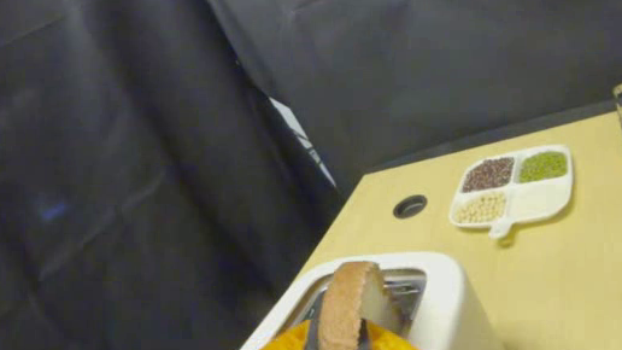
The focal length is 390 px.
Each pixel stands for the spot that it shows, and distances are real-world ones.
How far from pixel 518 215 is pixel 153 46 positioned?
74.3 centimetres

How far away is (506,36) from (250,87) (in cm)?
55.4

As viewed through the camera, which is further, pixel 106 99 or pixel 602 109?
pixel 106 99

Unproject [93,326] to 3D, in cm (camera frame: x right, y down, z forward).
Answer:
(-39.9, 31.0, 58.7)

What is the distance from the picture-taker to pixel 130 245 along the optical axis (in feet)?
2.17

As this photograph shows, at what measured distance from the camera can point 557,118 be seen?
0.61m

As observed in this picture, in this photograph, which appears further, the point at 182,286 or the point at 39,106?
the point at 182,286

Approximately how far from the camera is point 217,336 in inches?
28.87

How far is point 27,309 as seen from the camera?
1.704 ft

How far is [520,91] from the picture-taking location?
25.50 inches

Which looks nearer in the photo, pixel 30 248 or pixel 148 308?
pixel 30 248

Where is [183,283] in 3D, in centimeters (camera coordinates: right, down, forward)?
(-24.9, 23.8, 71.3)

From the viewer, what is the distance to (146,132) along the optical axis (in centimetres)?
70.4

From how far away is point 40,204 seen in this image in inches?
22.55

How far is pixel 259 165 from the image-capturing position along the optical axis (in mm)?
840

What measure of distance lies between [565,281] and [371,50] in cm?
59.9

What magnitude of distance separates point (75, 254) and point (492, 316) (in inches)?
25.54

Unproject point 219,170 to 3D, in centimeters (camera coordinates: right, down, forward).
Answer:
(-18.7, -1.0, 79.8)

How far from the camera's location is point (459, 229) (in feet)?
1.60

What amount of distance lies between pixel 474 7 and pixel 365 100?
12.44 inches

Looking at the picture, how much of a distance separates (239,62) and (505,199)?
660mm
